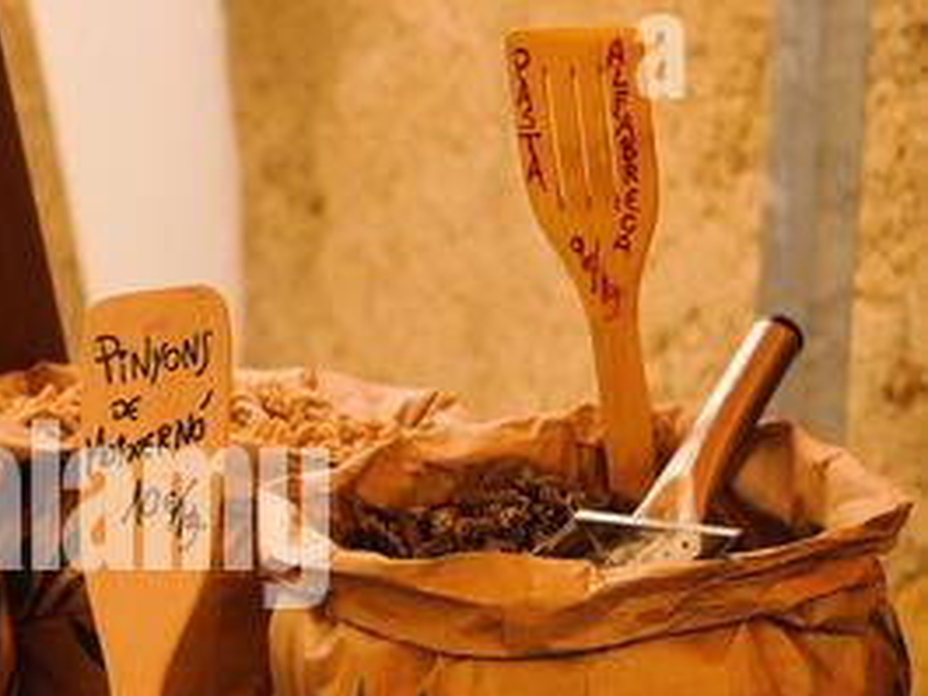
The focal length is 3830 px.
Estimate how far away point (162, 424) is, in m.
1.781
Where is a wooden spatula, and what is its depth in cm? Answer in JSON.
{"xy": [159, 519], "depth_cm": 178.3}
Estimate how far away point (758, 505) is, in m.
2.039
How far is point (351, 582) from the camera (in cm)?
186.5
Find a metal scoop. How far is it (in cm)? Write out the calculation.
Position in the image: (691, 466)
Edge pixels: (614, 564), (800, 330)
Size in the image = sqrt((800 - 614)^2 + (564 - 330)^2) = 299 px
Actual size ≈ 15.3 cm
Distance = focal length * actual size / size in the image = 3830 * 15.3 / 299 = 196.0 cm
